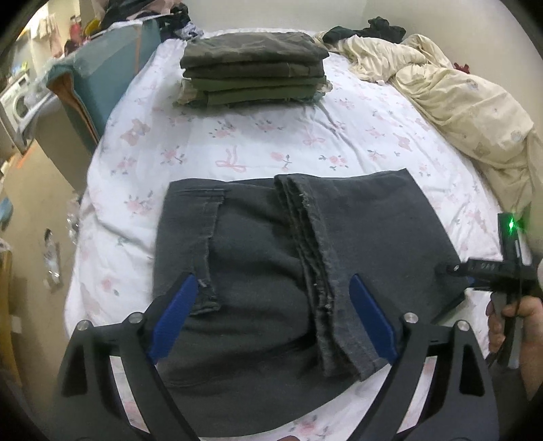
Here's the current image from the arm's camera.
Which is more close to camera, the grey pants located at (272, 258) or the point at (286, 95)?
the grey pants located at (272, 258)

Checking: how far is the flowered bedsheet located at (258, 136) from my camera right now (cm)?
36.9cm

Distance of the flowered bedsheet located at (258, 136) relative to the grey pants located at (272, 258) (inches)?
10.4in

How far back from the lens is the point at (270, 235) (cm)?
20.3cm

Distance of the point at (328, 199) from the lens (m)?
0.227m

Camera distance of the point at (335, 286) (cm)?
17.0cm

